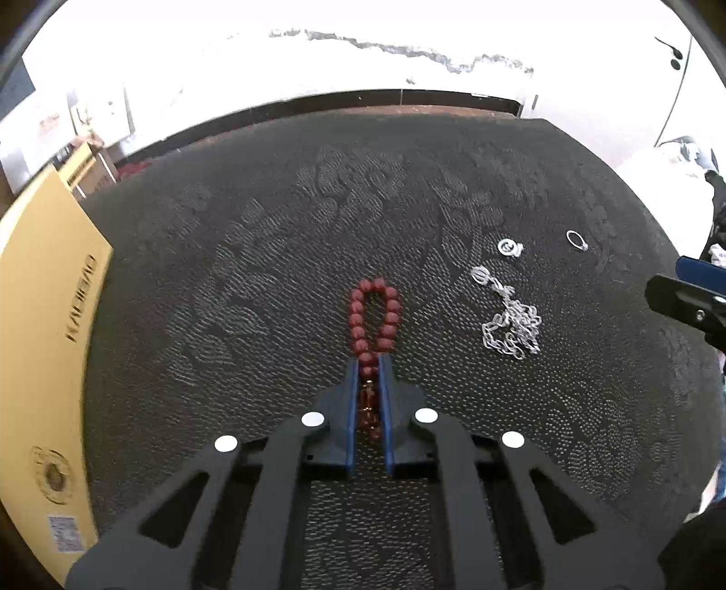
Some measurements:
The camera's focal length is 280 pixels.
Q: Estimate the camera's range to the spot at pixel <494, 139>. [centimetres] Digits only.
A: 26.1
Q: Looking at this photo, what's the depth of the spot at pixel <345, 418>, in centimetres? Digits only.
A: 8.2
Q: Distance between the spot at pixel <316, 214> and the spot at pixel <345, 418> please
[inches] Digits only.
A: 5.7
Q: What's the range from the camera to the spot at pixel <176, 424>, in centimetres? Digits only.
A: 11.2
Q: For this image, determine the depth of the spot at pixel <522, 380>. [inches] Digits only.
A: 5.0
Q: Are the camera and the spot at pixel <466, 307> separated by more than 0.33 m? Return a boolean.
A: false
